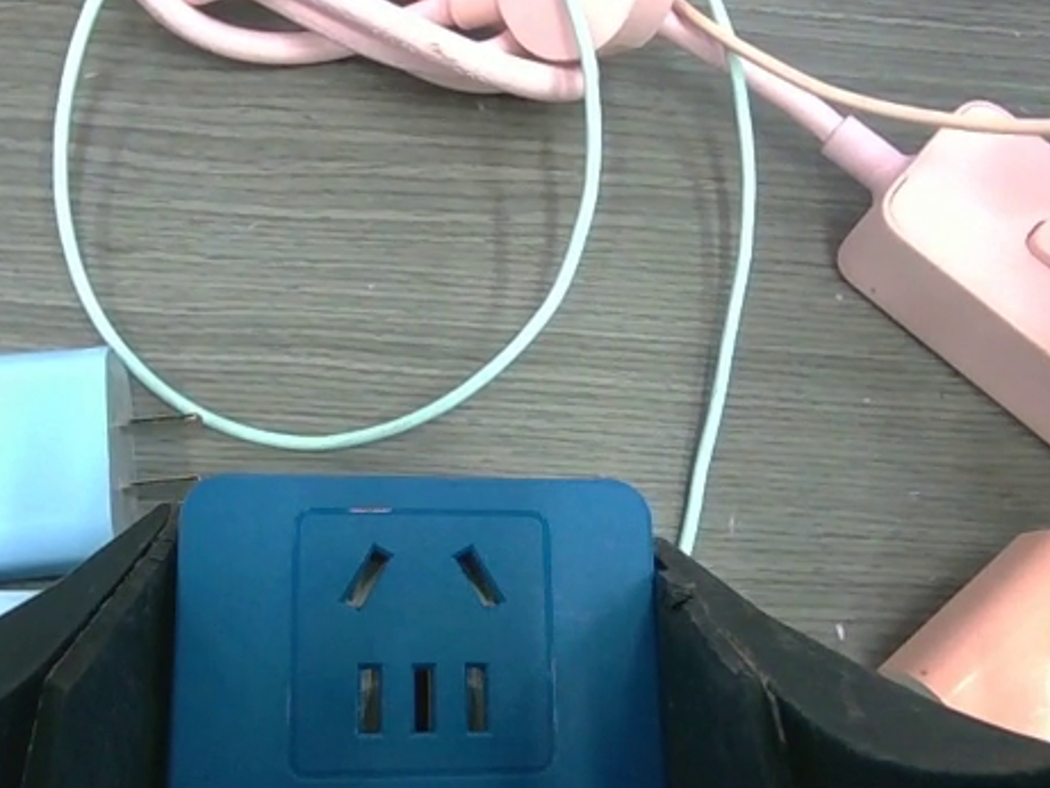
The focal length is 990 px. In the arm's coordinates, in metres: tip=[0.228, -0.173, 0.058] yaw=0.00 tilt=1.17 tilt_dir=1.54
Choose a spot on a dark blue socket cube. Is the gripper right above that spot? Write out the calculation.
Dark blue socket cube: at (417, 761)
Going straight down, the gripper lands at: (427, 567)
Gap right in the picture ≈ -0.003 m
Gap up in the picture ≈ -0.027 m
Picture right, in the arm's axes = (cos(yaw), sin(yaw)) = (cos(0.00), sin(0.00)) = (1.000, 0.000)
Picture up, in the arm's axes = (-sin(yaw), cos(yaw)) = (0.000, 1.000)
Move = gap right · picture right + gap up · picture up = -0.003 · (1.000, 0.000) + (-0.027) · (0.000, 1.000) = (-0.003, -0.027) m
Target = tip + move = (0.228, -0.173) + (-0.003, -0.027) = (0.225, -0.200) m
Distance to move = √((-0.003)² + (-0.027)²) = 0.027 m
Lined up (within 0.02 m)? 0.027 ≥ 0.02, so no
